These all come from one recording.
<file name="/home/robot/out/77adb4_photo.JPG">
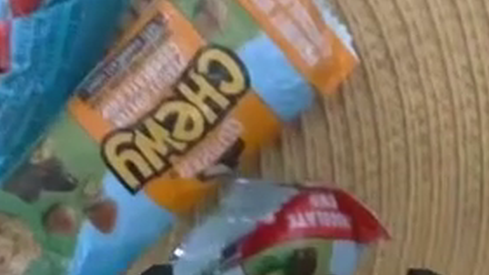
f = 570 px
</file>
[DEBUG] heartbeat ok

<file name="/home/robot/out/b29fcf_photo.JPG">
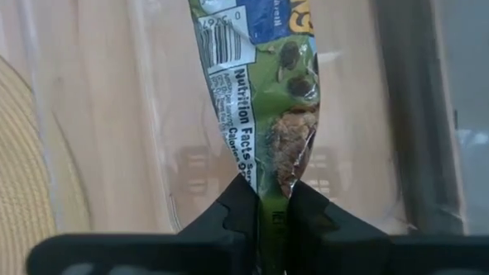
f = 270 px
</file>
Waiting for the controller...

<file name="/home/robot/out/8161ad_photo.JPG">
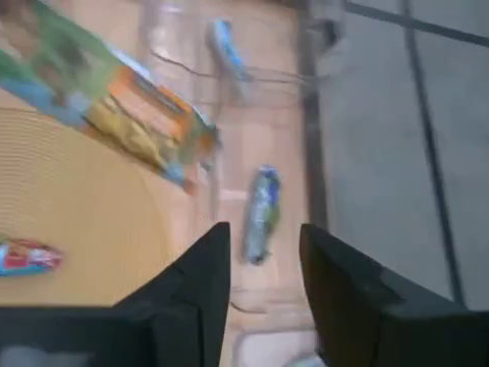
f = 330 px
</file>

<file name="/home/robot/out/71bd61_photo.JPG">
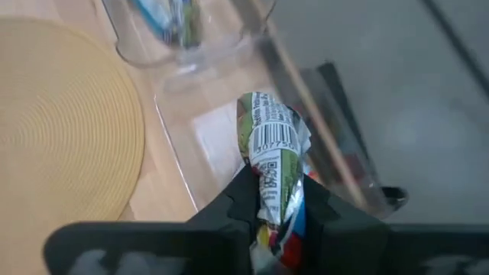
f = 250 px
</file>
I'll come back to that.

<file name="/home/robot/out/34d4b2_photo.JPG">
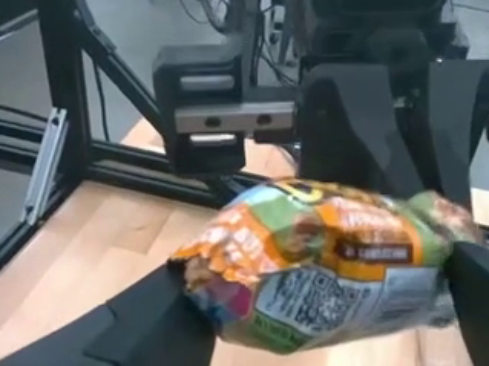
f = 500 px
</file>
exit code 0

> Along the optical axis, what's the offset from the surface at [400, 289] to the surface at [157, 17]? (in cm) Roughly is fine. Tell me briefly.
About 339 cm further away.
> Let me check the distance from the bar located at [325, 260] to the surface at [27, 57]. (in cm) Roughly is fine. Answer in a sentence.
They're about 317 cm apart.
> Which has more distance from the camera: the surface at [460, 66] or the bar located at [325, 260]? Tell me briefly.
The surface at [460, 66], by depth.
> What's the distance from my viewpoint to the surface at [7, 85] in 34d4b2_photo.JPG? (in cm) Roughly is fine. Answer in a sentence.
The surface at [7, 85] in 34d4b2_photo.JPG sits about 265 cm away.
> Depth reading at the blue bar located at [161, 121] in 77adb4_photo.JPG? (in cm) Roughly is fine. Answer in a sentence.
That's 11 cm.
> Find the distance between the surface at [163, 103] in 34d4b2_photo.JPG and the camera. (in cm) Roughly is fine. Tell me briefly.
Roughly 20 cm.
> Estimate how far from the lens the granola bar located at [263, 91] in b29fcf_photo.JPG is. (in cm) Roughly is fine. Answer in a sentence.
It's 8 cm away.
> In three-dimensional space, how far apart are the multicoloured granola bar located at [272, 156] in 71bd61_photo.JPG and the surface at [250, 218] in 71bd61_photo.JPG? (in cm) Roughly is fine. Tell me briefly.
Best guess: 3 cm.
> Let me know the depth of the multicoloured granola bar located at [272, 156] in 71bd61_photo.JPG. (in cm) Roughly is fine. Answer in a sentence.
The multicoloured granola bar located at [272, 156] in 71bd61_photo.JPG sits about 8 cm away.
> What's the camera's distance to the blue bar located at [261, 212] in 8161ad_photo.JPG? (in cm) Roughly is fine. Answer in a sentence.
The depth is 40 cm.
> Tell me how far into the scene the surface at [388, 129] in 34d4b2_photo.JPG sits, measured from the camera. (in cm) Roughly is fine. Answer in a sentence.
It's roughly 17 cm from the lens.
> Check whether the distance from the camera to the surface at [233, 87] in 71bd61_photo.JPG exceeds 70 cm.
No.
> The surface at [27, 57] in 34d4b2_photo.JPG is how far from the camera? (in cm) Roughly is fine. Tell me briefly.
293 cm.
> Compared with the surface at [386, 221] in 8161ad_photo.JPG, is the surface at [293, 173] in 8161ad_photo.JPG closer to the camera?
Yes.
